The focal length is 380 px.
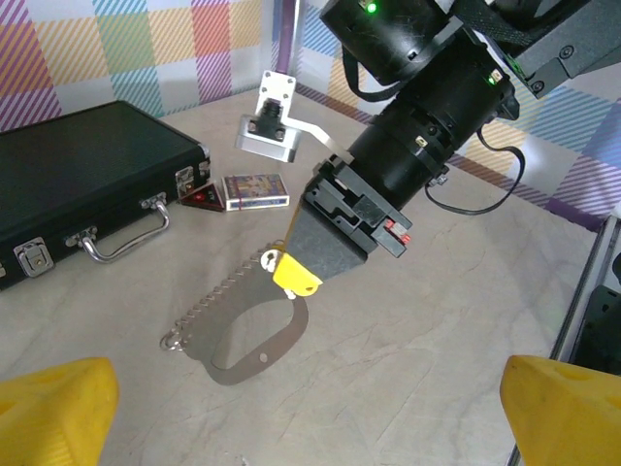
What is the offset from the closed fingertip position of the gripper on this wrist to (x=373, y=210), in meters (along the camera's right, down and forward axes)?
(0.040, -0.050, 0.135)

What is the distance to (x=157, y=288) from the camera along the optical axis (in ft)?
1.365

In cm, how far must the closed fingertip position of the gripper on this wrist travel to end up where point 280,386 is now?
27.9

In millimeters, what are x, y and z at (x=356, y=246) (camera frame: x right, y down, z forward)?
(35, 8, 260)

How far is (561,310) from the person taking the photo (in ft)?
1.522

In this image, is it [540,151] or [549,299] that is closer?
[549,299]

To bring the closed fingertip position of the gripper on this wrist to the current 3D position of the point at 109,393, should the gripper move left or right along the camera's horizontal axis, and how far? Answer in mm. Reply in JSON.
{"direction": "left", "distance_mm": 48}

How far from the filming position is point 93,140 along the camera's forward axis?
498 mm

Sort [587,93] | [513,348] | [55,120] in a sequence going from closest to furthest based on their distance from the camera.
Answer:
1. [513,348]
2. [55,120]
3. [587,93]

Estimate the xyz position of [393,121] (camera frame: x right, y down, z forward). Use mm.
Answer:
(57, -72, 244)

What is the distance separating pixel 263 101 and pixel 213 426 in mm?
262

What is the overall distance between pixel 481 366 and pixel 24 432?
41.2 centimetres

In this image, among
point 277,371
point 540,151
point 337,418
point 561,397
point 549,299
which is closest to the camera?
point 561,397

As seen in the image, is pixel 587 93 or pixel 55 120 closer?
pixel 55 120

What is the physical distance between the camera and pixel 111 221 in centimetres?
44.3

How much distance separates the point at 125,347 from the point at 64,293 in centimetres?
10.0

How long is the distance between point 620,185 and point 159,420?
74.1cm

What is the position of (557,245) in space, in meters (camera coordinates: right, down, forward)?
(0.376, 0.016, 0.561)

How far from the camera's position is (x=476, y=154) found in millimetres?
745

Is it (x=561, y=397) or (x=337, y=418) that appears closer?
(x=561, y=397)

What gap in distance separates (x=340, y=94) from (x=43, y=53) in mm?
582

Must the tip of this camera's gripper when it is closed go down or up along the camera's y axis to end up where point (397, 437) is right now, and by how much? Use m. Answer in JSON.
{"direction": "down", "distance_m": 0.141}

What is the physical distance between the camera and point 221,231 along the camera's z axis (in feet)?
1.625

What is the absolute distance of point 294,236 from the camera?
10.12 inches

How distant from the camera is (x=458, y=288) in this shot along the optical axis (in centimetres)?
47.1

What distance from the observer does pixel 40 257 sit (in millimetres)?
388
